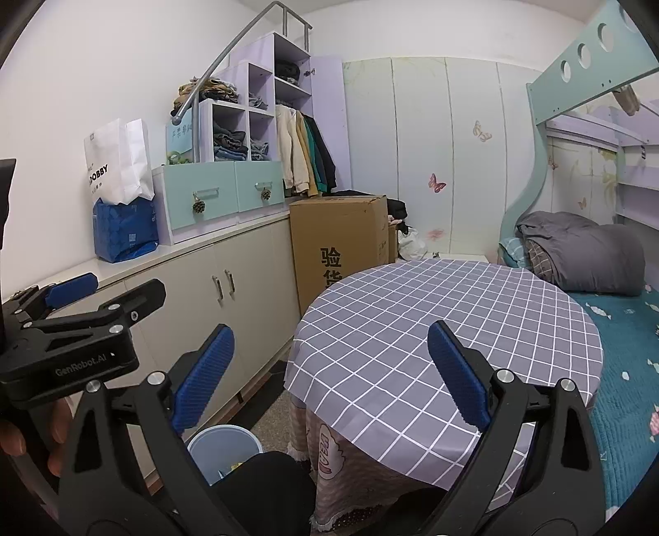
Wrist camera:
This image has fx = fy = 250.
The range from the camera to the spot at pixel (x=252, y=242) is 1.1 metres.
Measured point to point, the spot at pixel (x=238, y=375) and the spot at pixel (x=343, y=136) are 1.6 metres apart.
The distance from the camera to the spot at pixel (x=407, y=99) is 1.5 metres.
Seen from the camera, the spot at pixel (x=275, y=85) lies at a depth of 1.3 metres.
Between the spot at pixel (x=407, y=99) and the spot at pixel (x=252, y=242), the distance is 1.4 metres.
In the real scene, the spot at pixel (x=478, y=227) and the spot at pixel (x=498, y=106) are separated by 0.9 metres, point to point.
